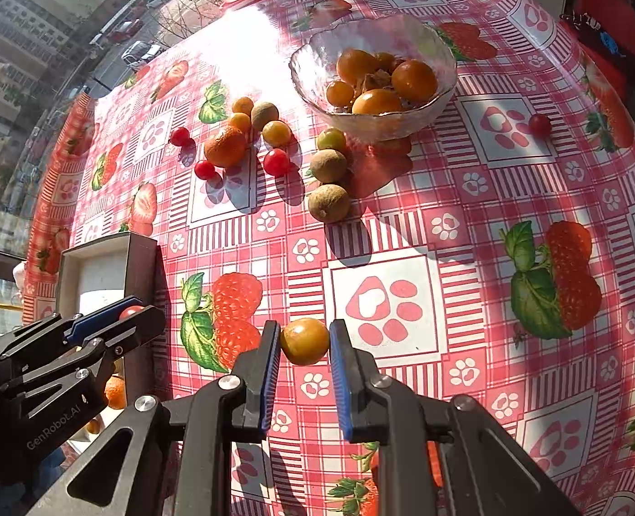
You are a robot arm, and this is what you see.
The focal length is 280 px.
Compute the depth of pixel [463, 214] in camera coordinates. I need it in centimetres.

16.6 centimetres

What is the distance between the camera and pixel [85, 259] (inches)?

11.5 inches

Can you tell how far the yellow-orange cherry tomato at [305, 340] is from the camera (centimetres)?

10.9 centimetres

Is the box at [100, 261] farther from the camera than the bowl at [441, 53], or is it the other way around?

the box

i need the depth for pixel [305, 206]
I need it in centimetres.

20.3 centimetres

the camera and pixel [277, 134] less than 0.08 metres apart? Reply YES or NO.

NO

